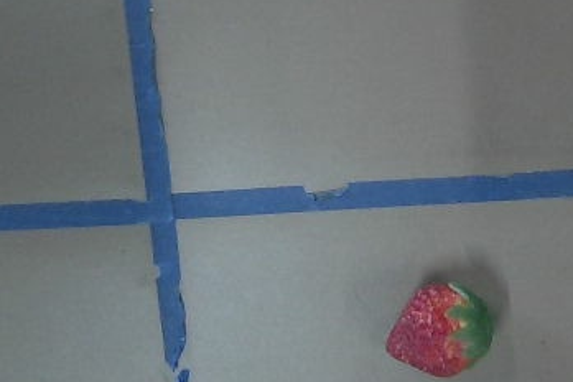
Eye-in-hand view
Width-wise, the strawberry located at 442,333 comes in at 3.1 cm.
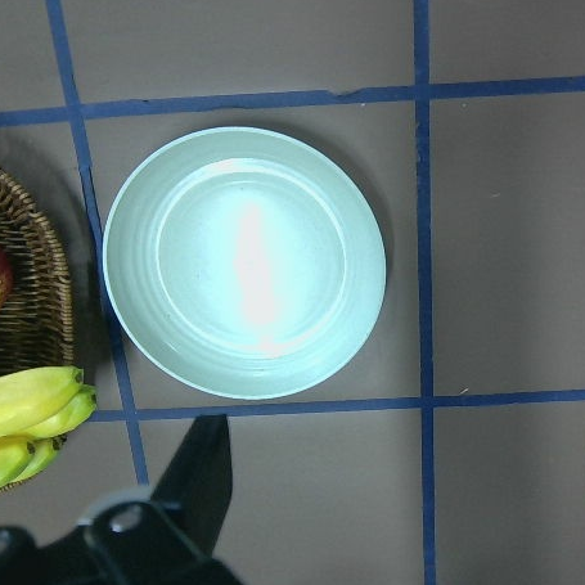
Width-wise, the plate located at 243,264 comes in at 19.4 cm.
